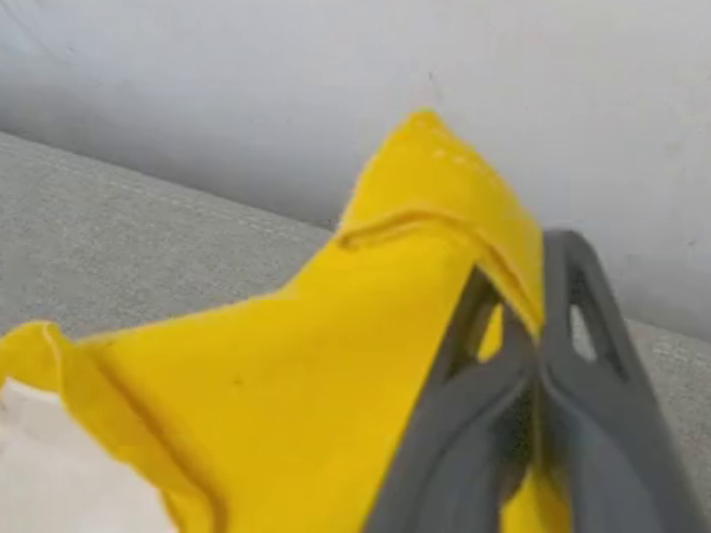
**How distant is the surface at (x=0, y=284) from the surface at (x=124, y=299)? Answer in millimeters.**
About 47 millimeters.

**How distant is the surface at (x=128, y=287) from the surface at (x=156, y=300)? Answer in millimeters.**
About 14 millimeters.

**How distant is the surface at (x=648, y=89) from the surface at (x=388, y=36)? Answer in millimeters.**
About 118 millimeters.

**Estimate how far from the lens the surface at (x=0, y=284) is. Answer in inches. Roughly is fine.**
About 12 inches.

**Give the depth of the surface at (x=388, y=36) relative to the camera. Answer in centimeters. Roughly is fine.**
About 36 centimeters.

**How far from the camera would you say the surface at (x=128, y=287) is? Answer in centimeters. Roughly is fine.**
About 30 centimeters.

